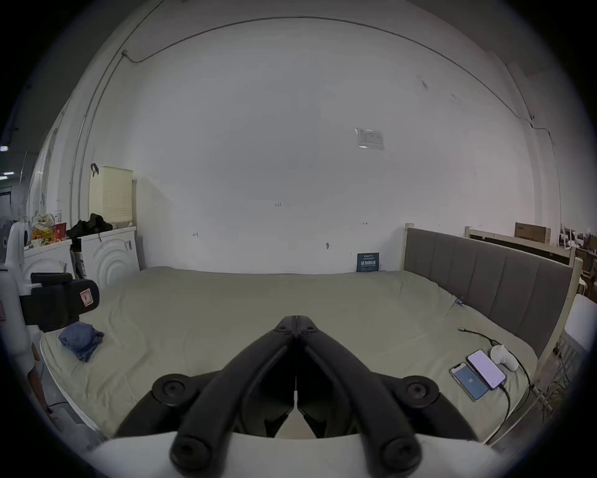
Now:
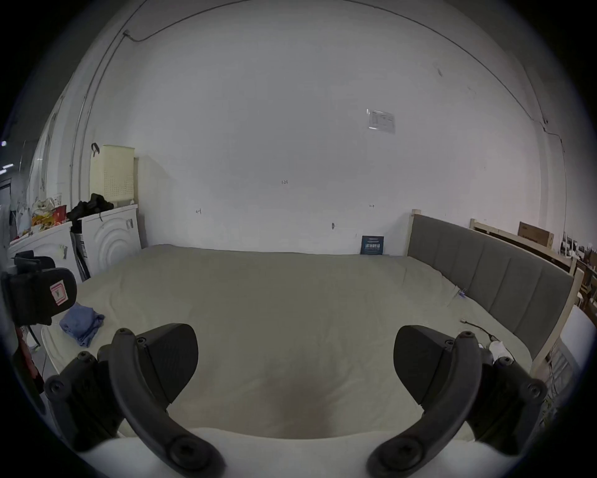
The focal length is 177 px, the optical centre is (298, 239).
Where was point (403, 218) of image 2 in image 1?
[397, 233]
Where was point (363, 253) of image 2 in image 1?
[359, 270]
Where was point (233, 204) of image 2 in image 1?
[228, 227]
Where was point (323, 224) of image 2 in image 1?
[317, 244]
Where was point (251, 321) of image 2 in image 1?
[247, 341]
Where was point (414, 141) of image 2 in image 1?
[403, 155]
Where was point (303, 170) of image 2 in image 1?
[296, 192]
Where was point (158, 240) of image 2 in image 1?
[156, 262]
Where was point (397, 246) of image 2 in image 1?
[392, 261]
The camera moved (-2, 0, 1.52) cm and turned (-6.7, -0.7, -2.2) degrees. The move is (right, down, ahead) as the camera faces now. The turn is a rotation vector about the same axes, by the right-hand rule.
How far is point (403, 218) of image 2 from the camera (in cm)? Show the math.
In image 1: (397, 233)
Lens distortion: too large to triangulate
Estimated depth ≈ 117.2 cm
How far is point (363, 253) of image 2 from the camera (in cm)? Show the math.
In image 1: (359, 270)
Lens distortion: small
Corrected for the turn = (359, 270) rotated by (6.7, 0.7, 2.2) degrees = (360, 251)
Disparity in x = 360 - 363 = -3 px, too small to triangulate
Estimated depth ≈ 124.3 cm
